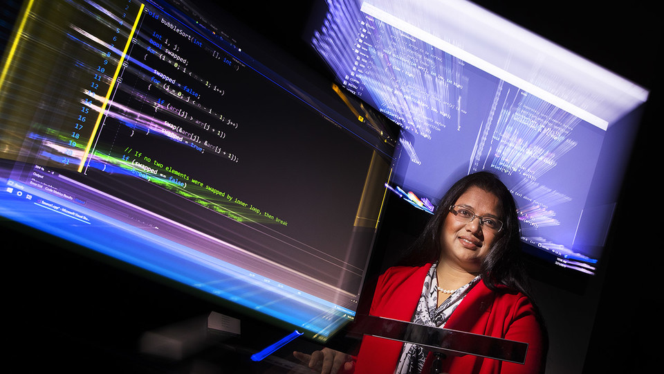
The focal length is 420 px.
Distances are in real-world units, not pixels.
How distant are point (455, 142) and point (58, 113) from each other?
44.1 inches

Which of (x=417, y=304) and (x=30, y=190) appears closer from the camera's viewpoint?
(x=30, y=190)

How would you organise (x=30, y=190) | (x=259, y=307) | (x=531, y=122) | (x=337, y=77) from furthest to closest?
(x=531, y=122), (x=337, y=77), (x=259, y=307), (x=30, y=190)

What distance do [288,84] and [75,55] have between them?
0.41 m

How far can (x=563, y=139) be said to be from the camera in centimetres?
151

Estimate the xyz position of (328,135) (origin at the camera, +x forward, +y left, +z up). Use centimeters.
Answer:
(103, 1, 13)

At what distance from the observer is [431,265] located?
4.35 feet

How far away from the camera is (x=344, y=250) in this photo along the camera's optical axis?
111cm

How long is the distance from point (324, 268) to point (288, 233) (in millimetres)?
156

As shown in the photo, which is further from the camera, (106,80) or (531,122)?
(531,122)

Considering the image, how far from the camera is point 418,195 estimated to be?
1.33m

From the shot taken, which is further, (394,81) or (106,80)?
(394,81)

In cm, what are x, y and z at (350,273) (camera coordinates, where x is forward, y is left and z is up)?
(113, -5, -23)

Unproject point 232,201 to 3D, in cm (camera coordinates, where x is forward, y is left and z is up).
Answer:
(86, 20, -3)

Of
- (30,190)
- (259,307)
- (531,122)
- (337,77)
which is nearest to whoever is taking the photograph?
(30,190)

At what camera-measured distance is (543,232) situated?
146 cm

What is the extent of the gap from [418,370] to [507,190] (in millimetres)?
641

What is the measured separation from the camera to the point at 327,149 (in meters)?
1.03

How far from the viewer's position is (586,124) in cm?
154

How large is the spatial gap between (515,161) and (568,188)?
24cm

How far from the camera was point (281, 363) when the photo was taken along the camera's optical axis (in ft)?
3.41

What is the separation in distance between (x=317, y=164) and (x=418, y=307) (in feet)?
1.90

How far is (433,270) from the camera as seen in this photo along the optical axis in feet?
4.32
